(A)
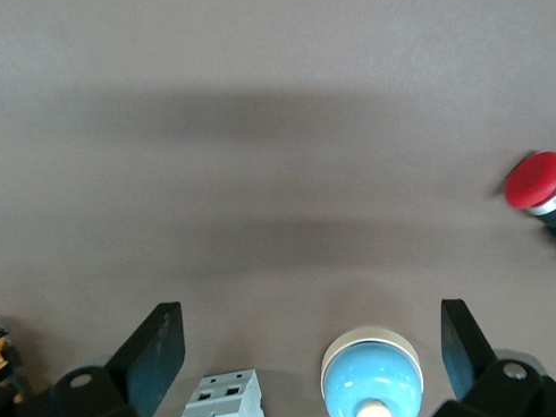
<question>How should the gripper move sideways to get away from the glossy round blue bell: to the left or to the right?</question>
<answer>left</answer>
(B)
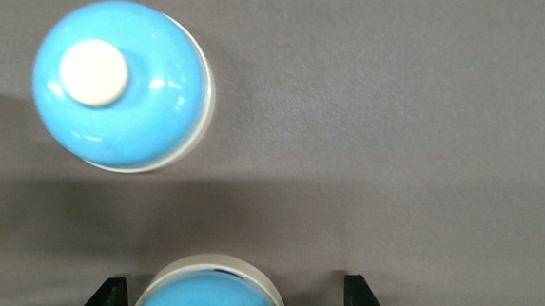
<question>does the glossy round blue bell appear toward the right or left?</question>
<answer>left</answer>
